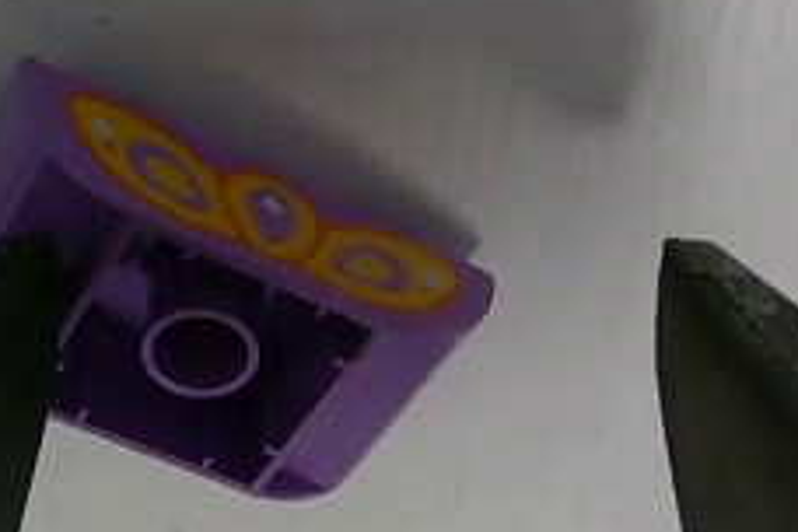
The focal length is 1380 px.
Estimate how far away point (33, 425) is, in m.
0.14
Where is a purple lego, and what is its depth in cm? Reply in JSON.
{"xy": [253, 327], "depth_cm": 15.3}
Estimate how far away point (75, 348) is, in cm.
15.0
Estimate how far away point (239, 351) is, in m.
0.15
